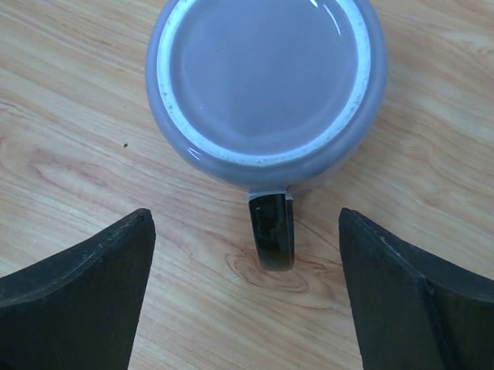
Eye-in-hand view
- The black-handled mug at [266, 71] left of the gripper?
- No
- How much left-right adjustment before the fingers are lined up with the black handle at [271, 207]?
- My estimate is 1.5 cm to the right.
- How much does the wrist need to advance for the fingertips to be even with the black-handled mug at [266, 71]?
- 2.9 cm along the approach axis.
